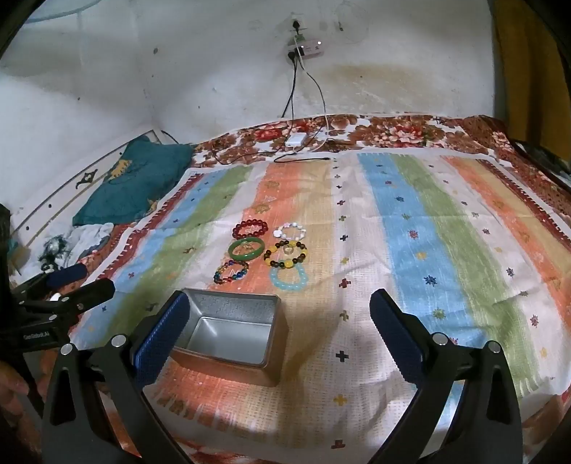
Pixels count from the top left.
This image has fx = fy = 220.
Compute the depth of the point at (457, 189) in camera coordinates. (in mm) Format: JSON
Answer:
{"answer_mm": 472}
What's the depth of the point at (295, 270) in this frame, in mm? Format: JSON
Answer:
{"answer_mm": 369}
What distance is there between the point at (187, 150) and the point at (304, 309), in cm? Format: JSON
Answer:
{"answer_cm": 101.9}
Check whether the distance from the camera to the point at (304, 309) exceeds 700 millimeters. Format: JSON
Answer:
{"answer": false}
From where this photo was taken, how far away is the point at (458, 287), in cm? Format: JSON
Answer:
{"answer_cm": 26.2}
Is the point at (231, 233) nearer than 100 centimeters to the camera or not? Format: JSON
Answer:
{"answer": true}
